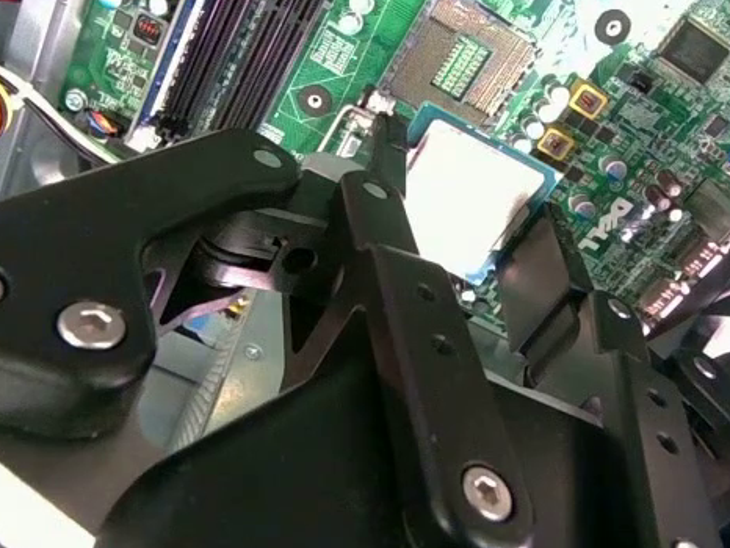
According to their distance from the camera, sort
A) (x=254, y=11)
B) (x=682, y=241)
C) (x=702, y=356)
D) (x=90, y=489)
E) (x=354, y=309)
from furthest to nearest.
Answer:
(x=682, y=241)
(x=254, y=11)
(x=702, y=356)
(x=354, y=309)
(x=90, y=489)

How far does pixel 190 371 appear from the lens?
30.7cm

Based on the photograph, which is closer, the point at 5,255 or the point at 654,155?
the point at 5,255

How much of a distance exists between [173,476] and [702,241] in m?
0.23

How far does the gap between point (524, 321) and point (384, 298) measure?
6.3 centimetres

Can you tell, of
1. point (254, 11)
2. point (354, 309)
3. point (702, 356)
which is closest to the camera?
point (354, 309)

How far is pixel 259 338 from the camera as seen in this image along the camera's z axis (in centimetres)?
20.4

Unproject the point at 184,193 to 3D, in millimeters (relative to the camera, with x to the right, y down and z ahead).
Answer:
(-26, -12, 91)

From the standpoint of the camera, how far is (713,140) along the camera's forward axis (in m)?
0.22

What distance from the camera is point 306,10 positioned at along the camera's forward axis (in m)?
0.20

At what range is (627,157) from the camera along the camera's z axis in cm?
22.3

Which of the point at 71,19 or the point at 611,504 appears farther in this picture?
the point at 71,19

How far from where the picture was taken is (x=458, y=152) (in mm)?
141

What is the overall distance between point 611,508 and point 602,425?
0.02m

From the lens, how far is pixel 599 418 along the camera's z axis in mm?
93

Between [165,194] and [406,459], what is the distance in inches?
1.98

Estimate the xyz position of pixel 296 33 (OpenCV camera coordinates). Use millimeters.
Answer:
(-23, -81, 206)

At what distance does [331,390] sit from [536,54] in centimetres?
16.9

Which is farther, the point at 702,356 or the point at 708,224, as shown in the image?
the point at 708,224

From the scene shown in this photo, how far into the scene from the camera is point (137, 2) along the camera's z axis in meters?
0.20

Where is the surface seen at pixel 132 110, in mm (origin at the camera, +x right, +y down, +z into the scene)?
(-84, -60, 228)

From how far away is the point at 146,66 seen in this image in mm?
219
